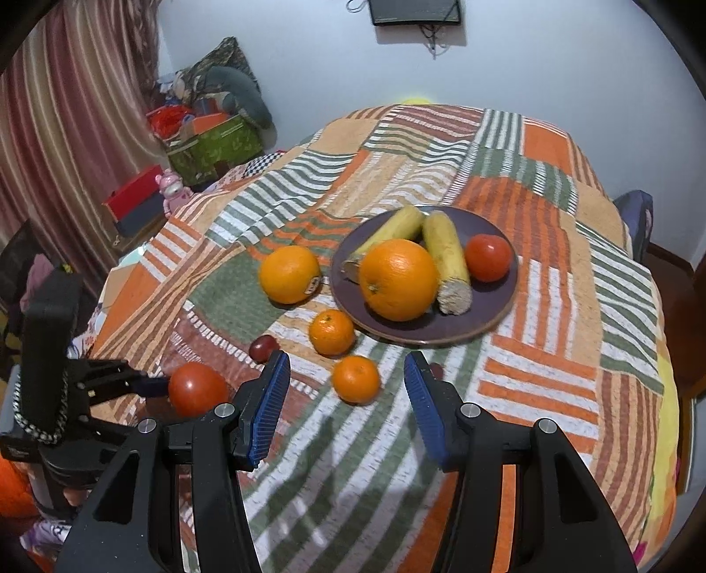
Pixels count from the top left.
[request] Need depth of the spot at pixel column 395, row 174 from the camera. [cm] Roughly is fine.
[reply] Around 42 centimeters
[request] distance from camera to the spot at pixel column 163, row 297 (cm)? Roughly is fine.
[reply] Around 33 centimeters
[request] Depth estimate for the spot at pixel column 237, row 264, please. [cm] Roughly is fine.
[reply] Around 31 centimeters
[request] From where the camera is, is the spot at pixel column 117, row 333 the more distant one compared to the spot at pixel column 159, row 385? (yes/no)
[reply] Yes
